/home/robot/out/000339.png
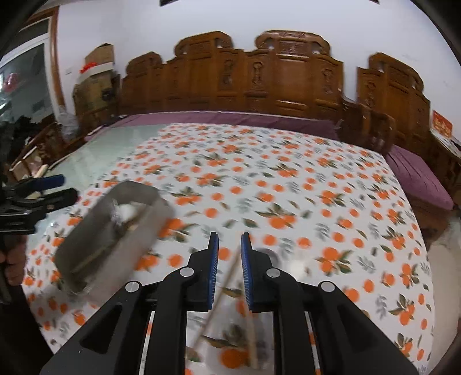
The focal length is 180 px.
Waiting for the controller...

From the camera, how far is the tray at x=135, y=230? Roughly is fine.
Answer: 21 centimeters
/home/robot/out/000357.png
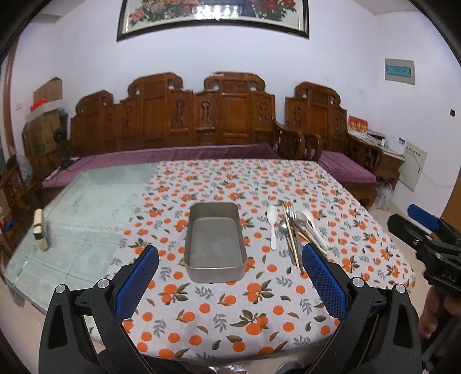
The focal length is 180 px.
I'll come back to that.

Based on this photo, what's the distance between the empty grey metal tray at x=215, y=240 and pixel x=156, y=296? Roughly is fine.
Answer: 19 centimeters
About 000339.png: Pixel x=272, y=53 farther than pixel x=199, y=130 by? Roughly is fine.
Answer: 30 centimeters
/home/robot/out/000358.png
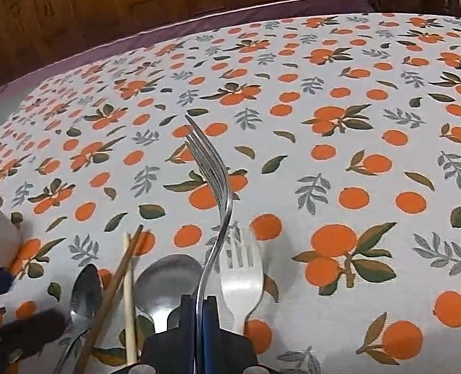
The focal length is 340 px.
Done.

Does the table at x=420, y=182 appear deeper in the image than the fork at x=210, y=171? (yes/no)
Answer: Yes
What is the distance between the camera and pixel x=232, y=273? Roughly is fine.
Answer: 19 centimeters
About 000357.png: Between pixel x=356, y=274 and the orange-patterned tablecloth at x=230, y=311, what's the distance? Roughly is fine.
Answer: 31 centimeters
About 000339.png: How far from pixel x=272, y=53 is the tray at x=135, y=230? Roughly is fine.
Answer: 129 centimeters
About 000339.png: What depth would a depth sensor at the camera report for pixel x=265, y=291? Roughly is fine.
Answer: 7 centimeters
